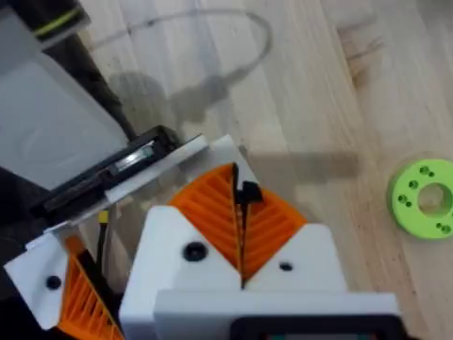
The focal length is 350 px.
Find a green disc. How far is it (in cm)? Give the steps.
Position in the image: (435, 225)
Edge pixels: (431, 159), (431, 238)
Size in pixels = 238 - 159 = 79 px
Actual size ~ 8.6 cm
Distance from the camera = focal length * actual size / size in pixels = 350 * 8.6 / 79 = 38.1 cm
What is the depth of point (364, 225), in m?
0.396
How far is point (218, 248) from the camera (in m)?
0.150
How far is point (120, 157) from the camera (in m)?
0.213
